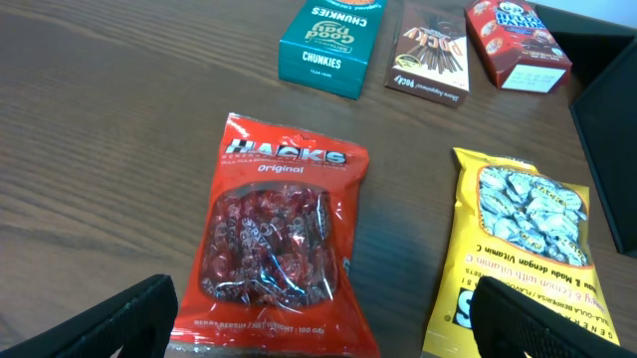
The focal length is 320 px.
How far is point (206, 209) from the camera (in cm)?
21.9
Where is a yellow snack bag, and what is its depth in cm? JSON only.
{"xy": [519, 243], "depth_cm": 20.7}
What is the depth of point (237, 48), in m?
0.329
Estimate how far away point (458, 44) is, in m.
0.345
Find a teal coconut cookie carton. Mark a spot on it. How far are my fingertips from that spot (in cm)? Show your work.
Where the fingertips would meet: pixel (317, 293), depth ≈ 9.5 cm
Teal coconut cookie carton: pixel (325, 45), depth ≈ 27.8 cm
Ahead = object depth - fingertip depth = 27.8 - 9.5 = 18.3 cm
Right of the fingertips ≈ 0.5 cm
Down from the fingertips ≈ -14.9 cm
Distance = √(ahead² + right² + down²) = √(18.3² + 0.5² + (-14.9)²) = 23.6 cm
